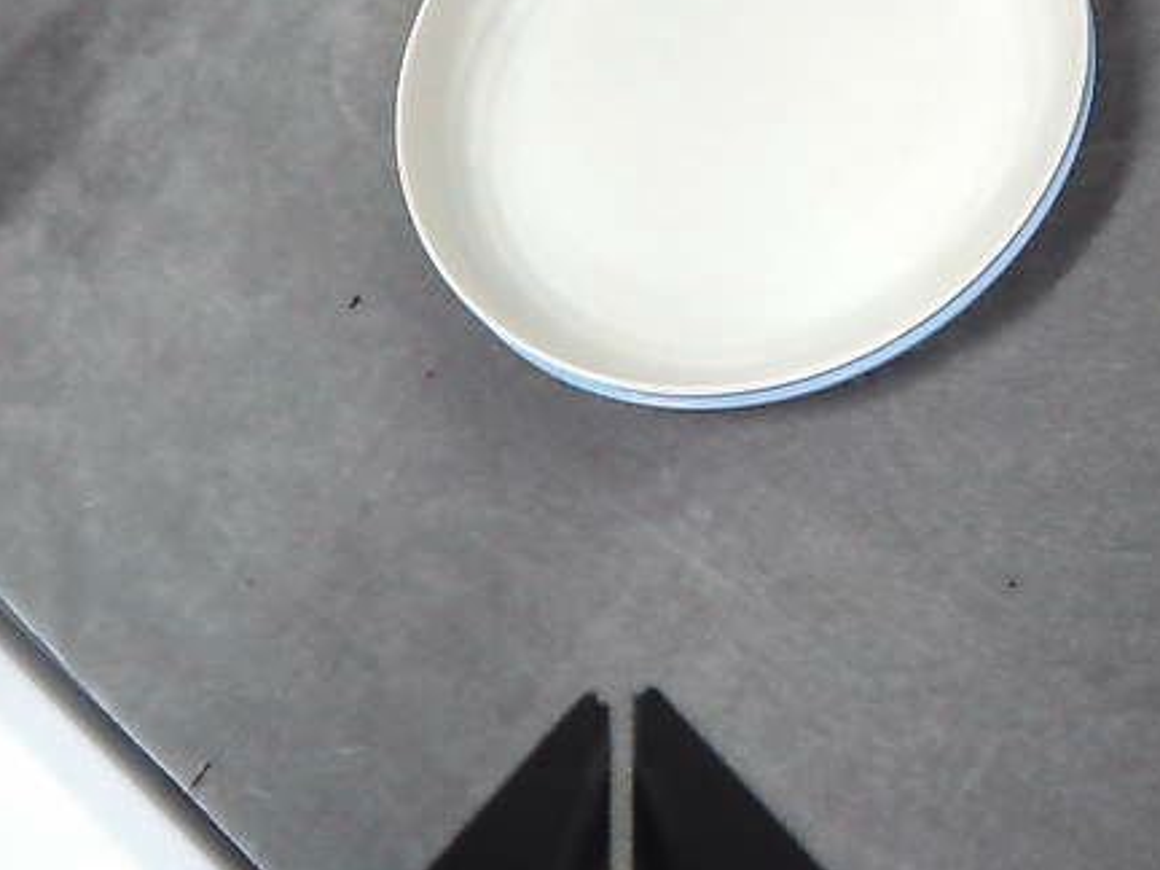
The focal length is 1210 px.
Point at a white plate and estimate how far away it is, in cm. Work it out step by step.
Position in the image: (745, 89)
Edges: (398, 104), (1086, 104)
Span in the image = 1086 − 398 = 688 px
Actual span ≈ 20.4 cm
Distance from the camera = focal length × actual span / span in the image = 1210 × 20.4 / 688 = 35.9 cm
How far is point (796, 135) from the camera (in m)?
0.367
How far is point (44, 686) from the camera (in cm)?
39.9
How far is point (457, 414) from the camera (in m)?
0.383
